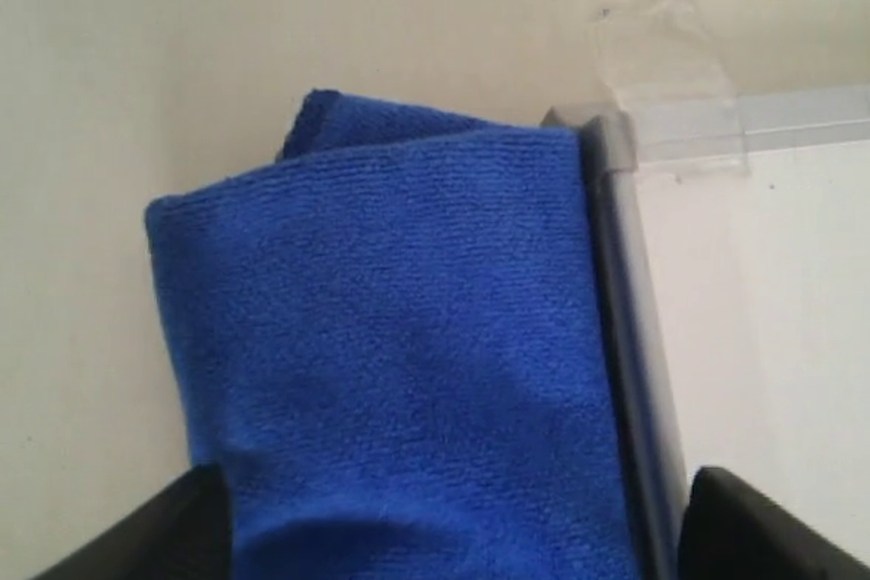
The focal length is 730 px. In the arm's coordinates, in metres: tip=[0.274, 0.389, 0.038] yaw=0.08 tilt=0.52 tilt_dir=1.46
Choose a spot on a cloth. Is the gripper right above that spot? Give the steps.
Cloth: pixel (401, 443)
Spot straight below the gripper: (468, 519)
Gap right in the image ≈ -0.011 m
Gap up in the image ≈ 0.012 m
Image right, in the arm's axes = (cos(yaw), sin(yaw)) = (cos(0.08), sin(0.08)) = (0.997, 0.080)
Image up, in the arm's axes = (-sin(yaw), cos(yaw)) = (-0.080, 0.997)
Move = gap right × image right + gap up × image up = -0.011 × (0.997, 0.080) + 0.012 × (-0.080, 0.997) = (-0.012, 0.011) m
New position = tip + move = (0.274, 0.389) + (-0.012, 0.011) = (0.262, 0.400) m
Length of the move = √((-0.012)² + 0.011²) = 0.016 m
Lined up (within 0.02 m)? 0.016 < 0.02, so yes
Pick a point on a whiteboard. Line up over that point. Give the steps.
Whiteboard: pixel (799, 324)
Spot straight below the gripper: (468, 519)
Gap right in the image ≈ 0.076 m
Gap up in the image ≈ 0.040 m
Image right, in the arm's axes = (cos(yaw), sin(yaw)) = (cos(0.08), sin(0.08)) = (0.997, 0.080)
Image up, in the arm's axes = (-sin(yaw), cos(yaw)) = (-0.080, 0.997)
Move = gap right × image right + gap up × image up = 0.076 × (0.997, 0.080) + 0.040 × (-0.080, 0.997) = (0.073, 0.046) m
New position = tip + move = (0.274, 0.389) + (0.073, 0.046) = (0.347, 0.435) m
Length of the move = √(0.073² + 0.046²) = 0.086 m
Lined up before the move (within 0.02 m)? 0.086 ≥ 0.02, so no
